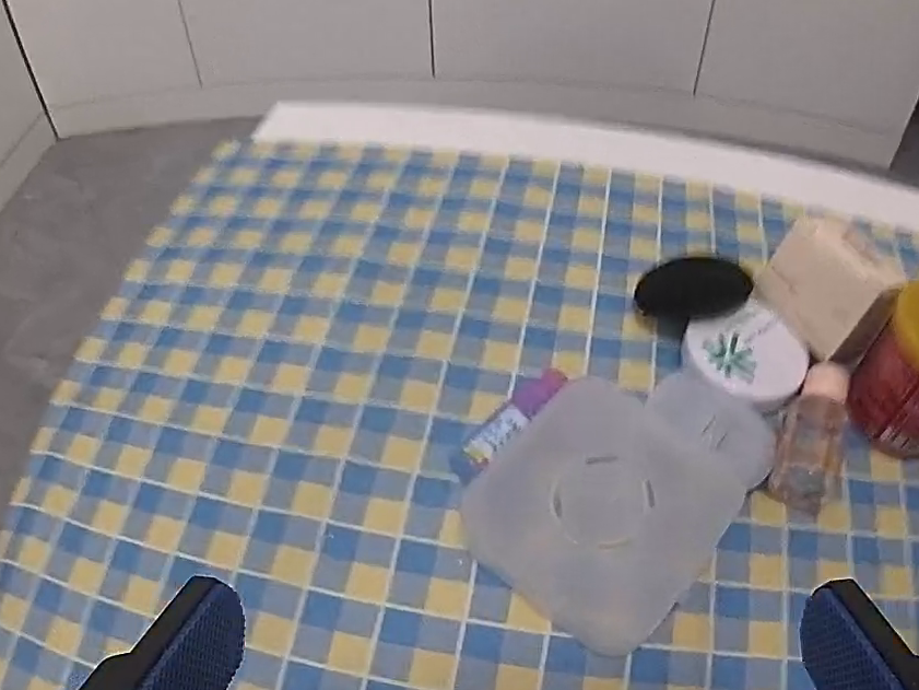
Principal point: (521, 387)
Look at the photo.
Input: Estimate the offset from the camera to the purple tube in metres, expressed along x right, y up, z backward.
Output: (-0.004, -0.010, -0.251)
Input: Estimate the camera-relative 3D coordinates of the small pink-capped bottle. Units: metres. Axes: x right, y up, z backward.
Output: (0.119, -0.018, -0.255)
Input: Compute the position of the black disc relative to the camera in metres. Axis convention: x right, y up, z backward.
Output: (0.077, 0.047, -0.294)
